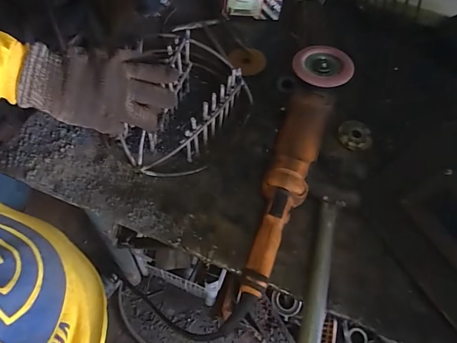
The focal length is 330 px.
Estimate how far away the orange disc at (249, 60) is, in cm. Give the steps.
Edge pixels: (228, 60), (266, 60)
Actual size ≈ 7.4 cm
Size in pixels = 266 - 228 = 38 px
Depth = focal length · actual size / size in pixels = 330 · 7.4 / 38 = 64.3 cm
